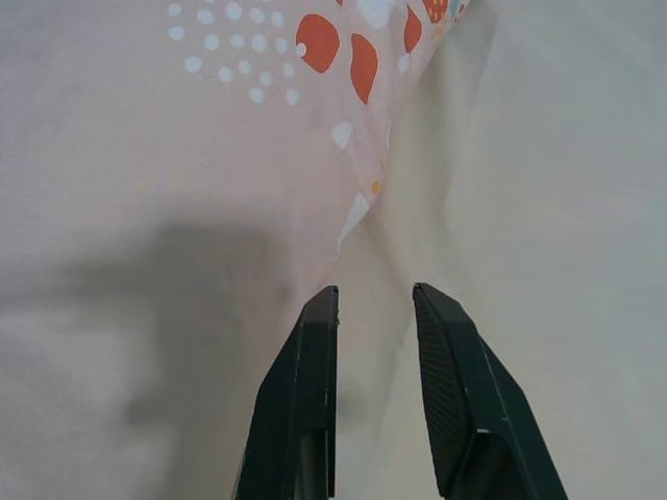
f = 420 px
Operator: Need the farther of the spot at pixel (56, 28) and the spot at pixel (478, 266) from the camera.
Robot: the spot at pixel (478, 266)
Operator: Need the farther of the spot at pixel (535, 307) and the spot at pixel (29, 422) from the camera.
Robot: the spot at pixel (535, 307)
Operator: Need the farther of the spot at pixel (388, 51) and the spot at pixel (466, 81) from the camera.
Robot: the spot at pixel (466, 81)
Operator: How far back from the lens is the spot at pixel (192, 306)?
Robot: 14.6 centimeters
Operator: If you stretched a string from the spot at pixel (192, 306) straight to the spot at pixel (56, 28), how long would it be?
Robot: 11.2 centimeters
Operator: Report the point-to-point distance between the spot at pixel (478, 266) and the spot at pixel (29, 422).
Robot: 23.7 centimeters
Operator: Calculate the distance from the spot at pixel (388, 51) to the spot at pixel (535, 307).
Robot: 17.3 centimeters
